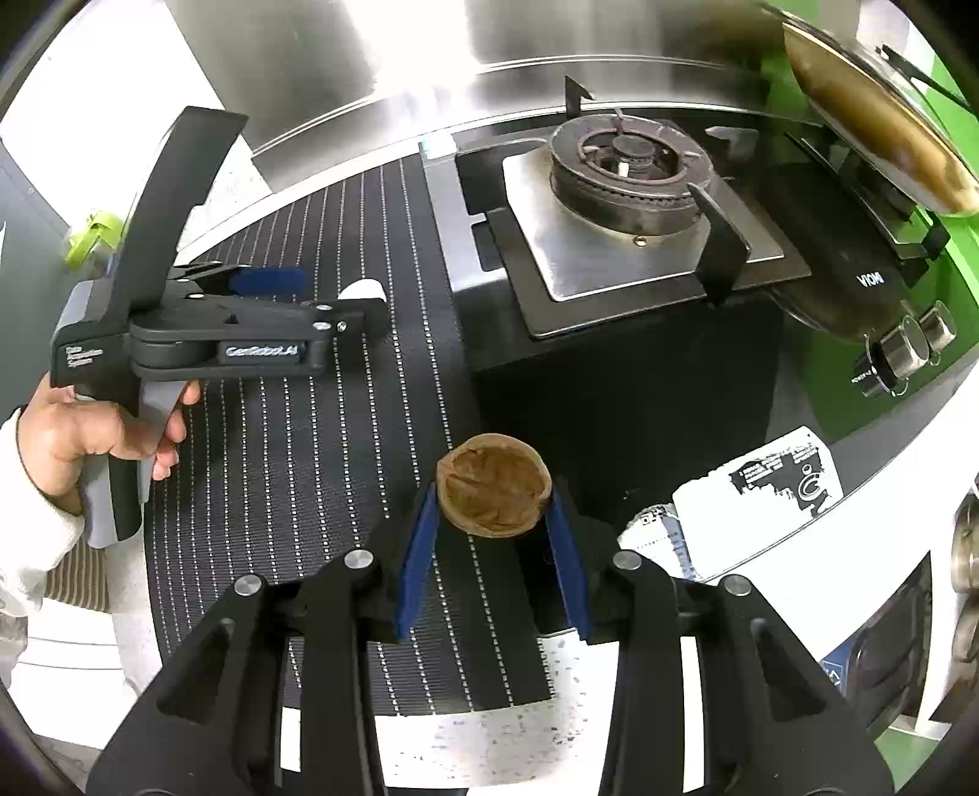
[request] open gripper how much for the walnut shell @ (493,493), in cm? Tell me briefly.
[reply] The walnut shell @ (493,493) is roughly 3.7 centimeters across.
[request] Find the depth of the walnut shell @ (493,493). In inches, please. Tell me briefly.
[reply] The walnut shell @ (493,493) lies at roughly 4.7 inches from the camera.
